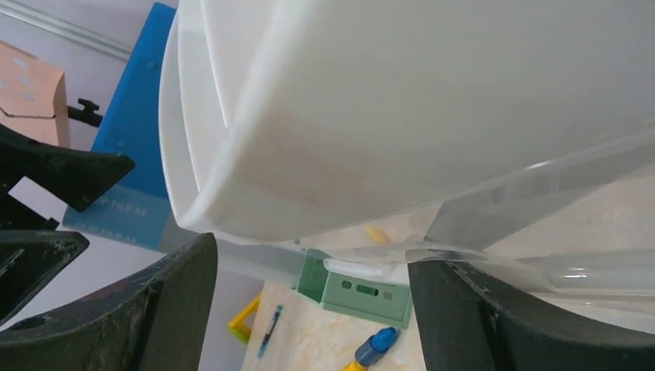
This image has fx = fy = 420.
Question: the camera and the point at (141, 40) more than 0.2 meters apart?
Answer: yes

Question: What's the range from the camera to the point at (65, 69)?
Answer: Roughly 0.882 meters from the viewpoint.

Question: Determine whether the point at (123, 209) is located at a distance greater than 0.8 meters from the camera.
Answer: no

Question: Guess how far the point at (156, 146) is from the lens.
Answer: Depth: 0.398 meters.

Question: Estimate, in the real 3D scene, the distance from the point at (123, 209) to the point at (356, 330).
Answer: Estimated: 0.284 meters.

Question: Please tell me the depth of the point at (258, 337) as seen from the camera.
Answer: 0.854 meters, roughly.

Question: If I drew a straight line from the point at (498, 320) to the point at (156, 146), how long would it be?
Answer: That's roughly 0.380 meters.

